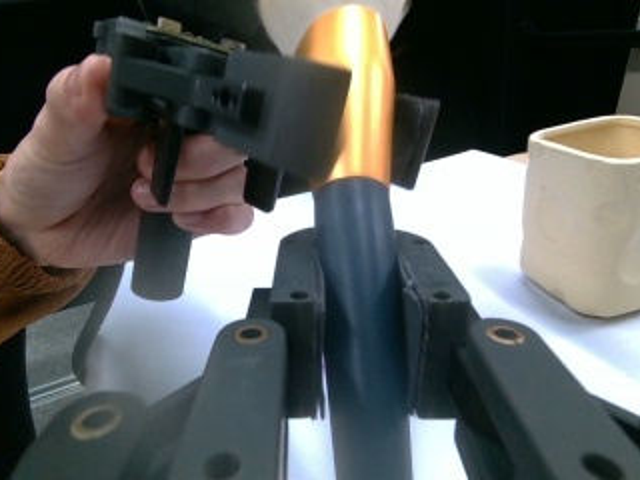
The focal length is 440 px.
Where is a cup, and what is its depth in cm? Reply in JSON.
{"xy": [625, 171], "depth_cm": 22.8}
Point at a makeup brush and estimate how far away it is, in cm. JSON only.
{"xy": [359, 299], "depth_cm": 8.2}
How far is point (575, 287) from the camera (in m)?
0.275
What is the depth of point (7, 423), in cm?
42.7
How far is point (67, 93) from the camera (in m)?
0.145
